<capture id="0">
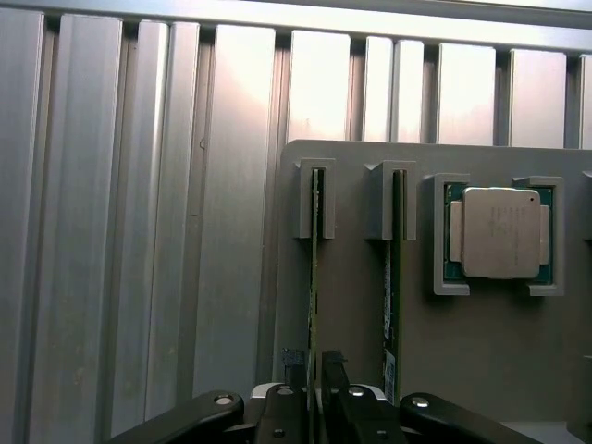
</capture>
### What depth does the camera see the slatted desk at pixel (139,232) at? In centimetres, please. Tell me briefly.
Roughly 18.5 centimeters from the viewpoint.

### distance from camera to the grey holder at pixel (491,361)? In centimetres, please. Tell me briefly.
It's about 18.3 centimeters away.

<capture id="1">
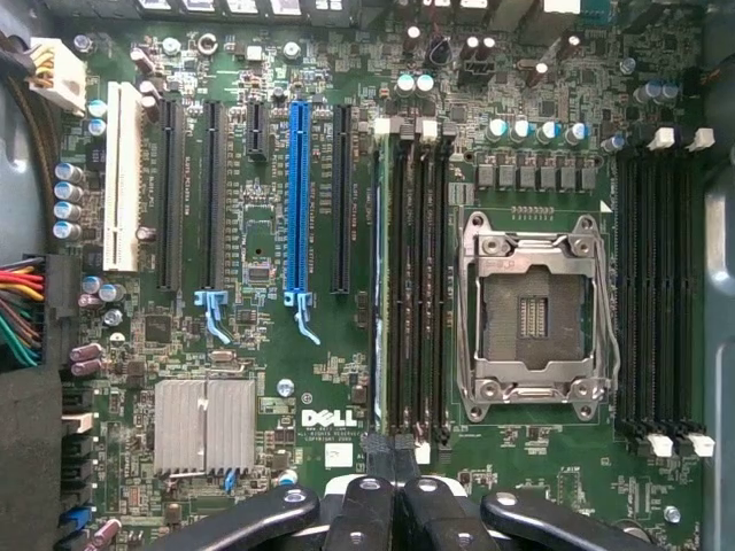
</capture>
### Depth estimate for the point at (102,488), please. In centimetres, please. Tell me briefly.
I'd say 21.6 centimeters.

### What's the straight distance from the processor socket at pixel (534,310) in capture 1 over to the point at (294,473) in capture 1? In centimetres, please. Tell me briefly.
Best guess: 14.4 centimeters.

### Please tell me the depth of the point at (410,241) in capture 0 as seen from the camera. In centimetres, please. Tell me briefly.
Close to 18.2 centimeters.

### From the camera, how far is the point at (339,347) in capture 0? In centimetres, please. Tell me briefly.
It's roughly 17.9 centimeters from the lens.

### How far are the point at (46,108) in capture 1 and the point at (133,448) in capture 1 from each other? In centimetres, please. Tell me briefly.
My estimate is 16.6 centimeters.

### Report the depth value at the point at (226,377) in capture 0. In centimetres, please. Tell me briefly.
Roughly 18.3 centimeters.

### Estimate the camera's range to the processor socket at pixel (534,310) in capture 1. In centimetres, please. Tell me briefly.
Approximately 22.7 centimeters.

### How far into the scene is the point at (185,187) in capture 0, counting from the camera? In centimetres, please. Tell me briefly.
It's 18.7 centimeters away.

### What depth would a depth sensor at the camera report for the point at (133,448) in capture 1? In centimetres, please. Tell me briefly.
Roughly 21.7 centimeters.

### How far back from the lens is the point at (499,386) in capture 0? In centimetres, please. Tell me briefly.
Close to 18.3 centimeters.

